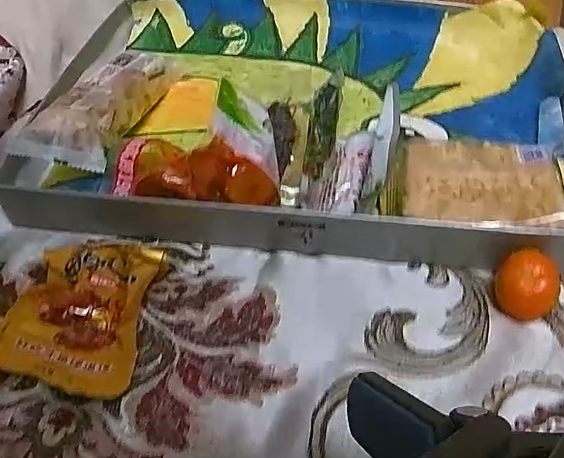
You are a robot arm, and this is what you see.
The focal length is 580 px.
What distance separates the spot at pixel (90, 205) from the camera?
around 30 cm

In three-dimensional space, how far apart are the small orange near (528, 283) and the bedspread near (424, 363)?
around 7 cm

what depth is the grey tray near (309, 235) at
around 29 cm

how far away is the spot at pixel (254, 1) from the camera in this shot
around 47 cm

Is the small orange near (528, 283) less than 50 cm away from where the picture was taken? Write 1 for yes and 0 for no.
1

Determine whether the spot at pixel (427, 85) is located at a distance greater than 20 cm from the camera. Write 1 for yes and 0 for no.
1

The spot at pixel (493, 186) from the grey tray near (309, 235), distance?
around 11 cm

Distance of the bedspread near (424, 363) from the lens?
around 24 cm

